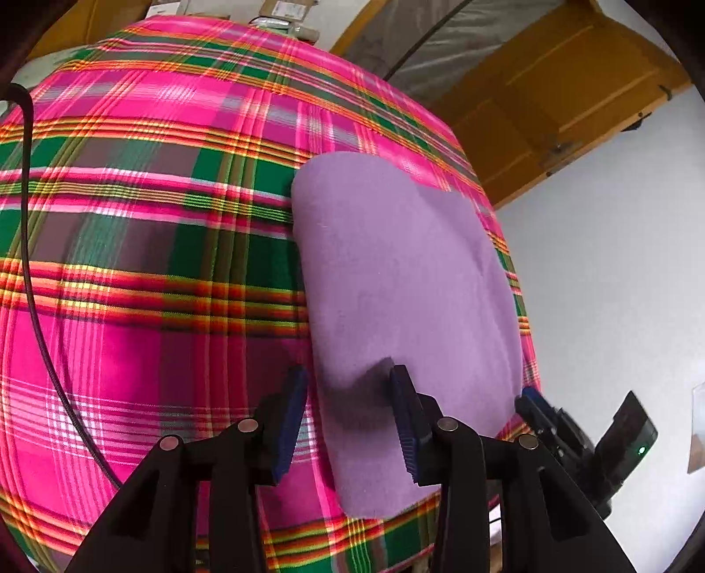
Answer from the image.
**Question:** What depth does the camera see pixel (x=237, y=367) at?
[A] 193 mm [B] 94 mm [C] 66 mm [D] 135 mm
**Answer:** [D] 135 mm

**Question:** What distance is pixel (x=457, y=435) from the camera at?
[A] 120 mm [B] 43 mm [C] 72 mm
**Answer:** [C] 72 mm

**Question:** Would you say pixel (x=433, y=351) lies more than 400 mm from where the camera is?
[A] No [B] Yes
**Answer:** [A] No

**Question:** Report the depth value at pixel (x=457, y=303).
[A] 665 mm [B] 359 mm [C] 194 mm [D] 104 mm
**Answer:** [C] 194 mm

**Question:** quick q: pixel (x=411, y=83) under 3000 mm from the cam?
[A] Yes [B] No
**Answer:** [A] Yes

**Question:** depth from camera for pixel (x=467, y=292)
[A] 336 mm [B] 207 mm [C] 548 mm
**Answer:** [B] 207 mm

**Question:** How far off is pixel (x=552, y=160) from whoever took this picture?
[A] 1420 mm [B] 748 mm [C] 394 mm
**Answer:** [B] 748 mm

